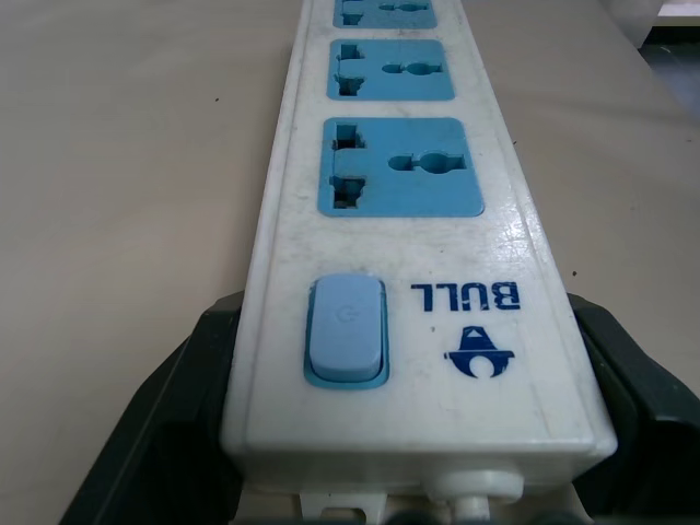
the surface at (387, 273) depth estimate = 74 mm
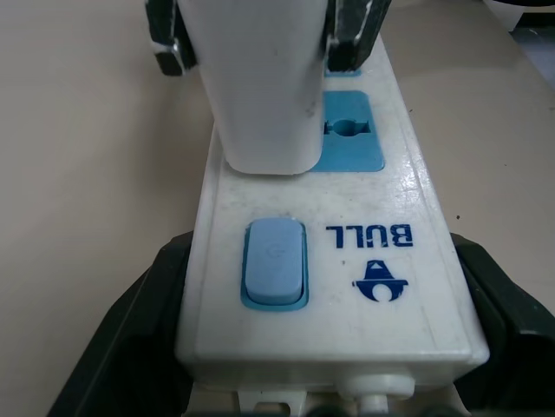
the blue switch @ (275, 263) depth estimate = 68 mm
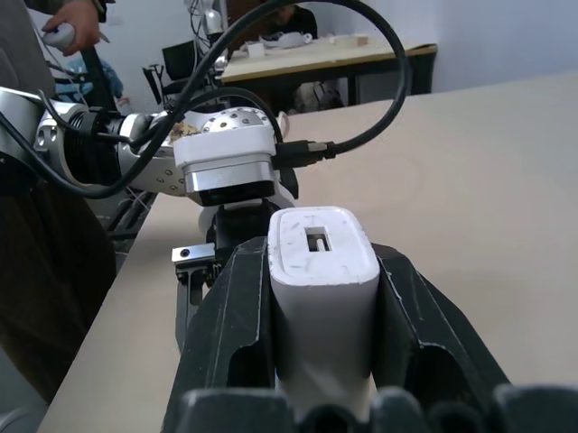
the white charger @ (322, 284) depth estimate = 67 mm
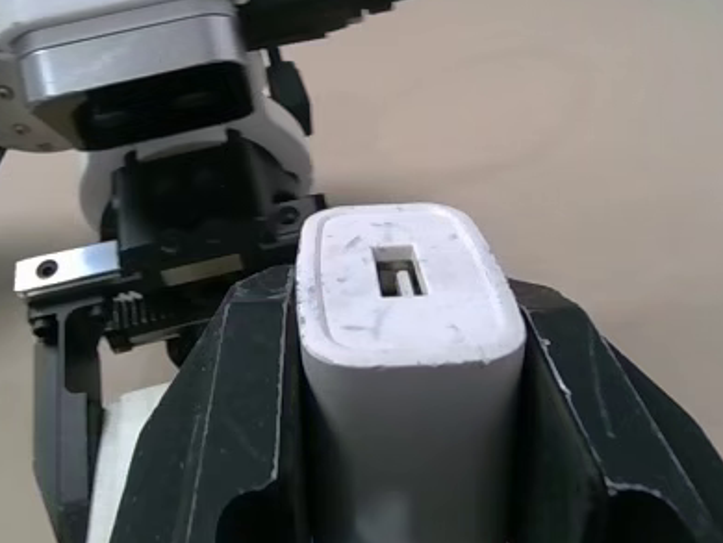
the white charger @ (405, 338) depth estimate = 71 mm
